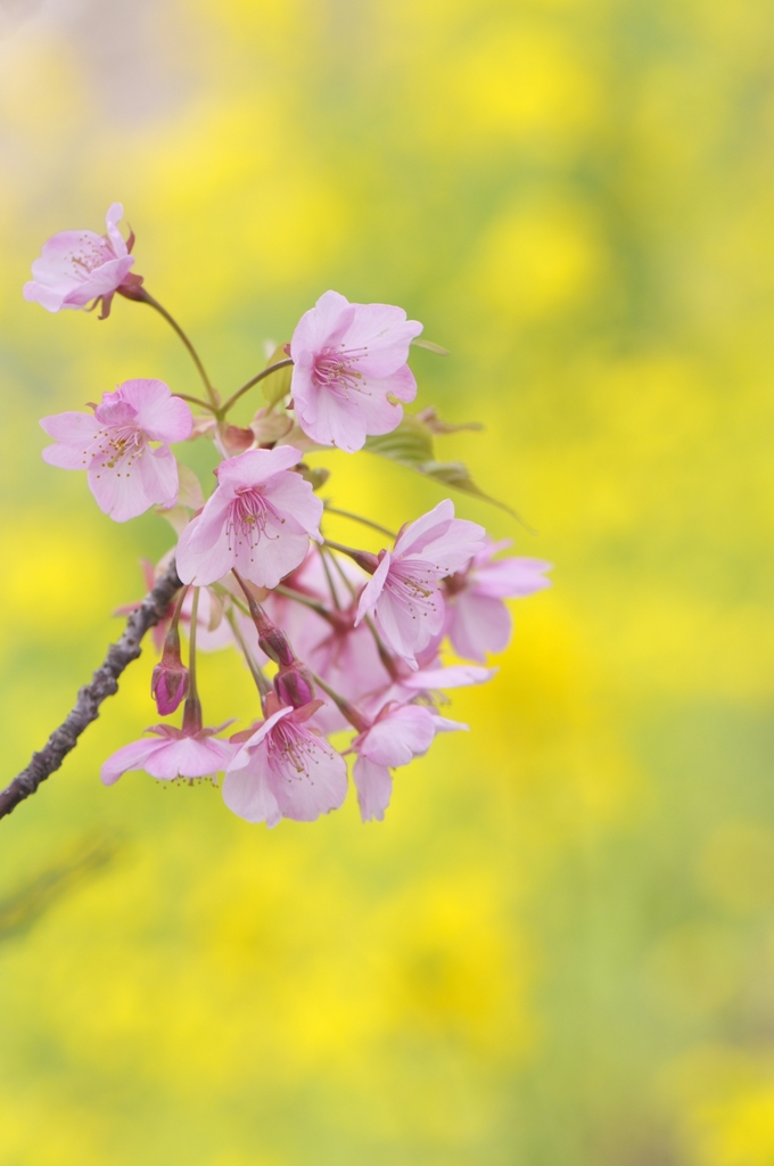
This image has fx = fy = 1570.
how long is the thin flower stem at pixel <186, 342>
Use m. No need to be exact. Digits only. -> 0.03
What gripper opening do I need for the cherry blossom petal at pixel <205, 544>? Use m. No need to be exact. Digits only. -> 0.01
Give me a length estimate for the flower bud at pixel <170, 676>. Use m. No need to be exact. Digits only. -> 0.02
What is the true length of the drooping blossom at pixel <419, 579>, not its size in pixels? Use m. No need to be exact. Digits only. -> 0.03
